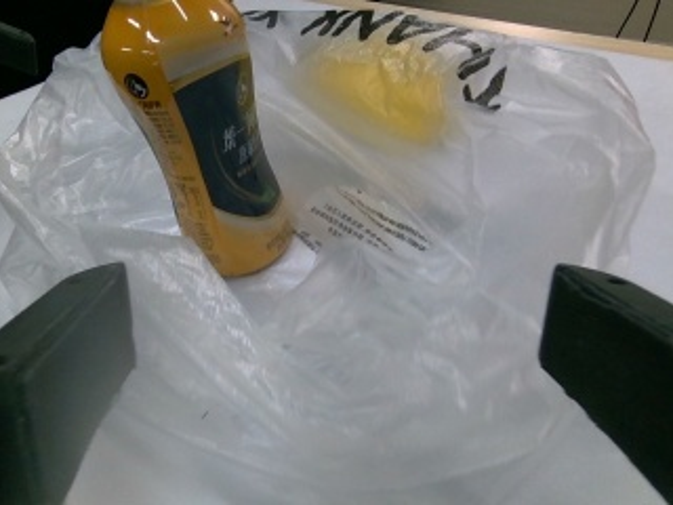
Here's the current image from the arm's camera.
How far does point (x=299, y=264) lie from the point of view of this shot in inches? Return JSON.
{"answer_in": 9.6}

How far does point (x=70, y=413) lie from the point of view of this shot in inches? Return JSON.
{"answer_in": 2.6}

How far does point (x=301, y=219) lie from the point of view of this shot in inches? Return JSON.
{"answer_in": 10.2}

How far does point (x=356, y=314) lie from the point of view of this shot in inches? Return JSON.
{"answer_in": 8.3}

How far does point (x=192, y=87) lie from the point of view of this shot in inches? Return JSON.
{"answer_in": 6.8}

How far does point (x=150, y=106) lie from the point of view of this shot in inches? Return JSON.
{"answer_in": 6.8}

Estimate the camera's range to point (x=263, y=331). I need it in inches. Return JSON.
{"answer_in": 8.3}

